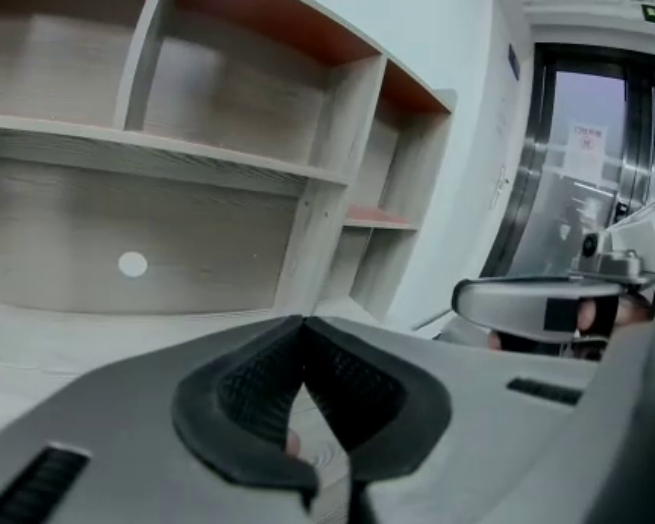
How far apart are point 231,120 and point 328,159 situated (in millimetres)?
182

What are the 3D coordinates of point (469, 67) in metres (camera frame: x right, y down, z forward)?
(0.577, -0.706, 0.608)

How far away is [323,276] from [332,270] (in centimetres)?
21.8

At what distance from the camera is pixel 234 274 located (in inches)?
18.01

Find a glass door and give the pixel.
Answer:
(595, 171)

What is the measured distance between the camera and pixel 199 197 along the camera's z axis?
1.112 feet

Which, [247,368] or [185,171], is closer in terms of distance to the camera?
[247,368]

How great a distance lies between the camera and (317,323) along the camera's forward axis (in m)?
0.10

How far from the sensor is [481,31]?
0.56m

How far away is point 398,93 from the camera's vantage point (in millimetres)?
395

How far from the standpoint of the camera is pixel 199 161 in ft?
0.96

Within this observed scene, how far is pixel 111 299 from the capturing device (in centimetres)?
32.8

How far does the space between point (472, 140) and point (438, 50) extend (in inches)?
17.68

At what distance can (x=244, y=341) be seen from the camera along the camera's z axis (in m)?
0.08

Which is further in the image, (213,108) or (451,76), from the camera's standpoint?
(451,76)

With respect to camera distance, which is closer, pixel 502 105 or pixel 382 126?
pixel 382 126

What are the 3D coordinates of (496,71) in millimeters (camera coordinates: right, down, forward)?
(944, -936, 804)

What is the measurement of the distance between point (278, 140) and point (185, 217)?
218 mm
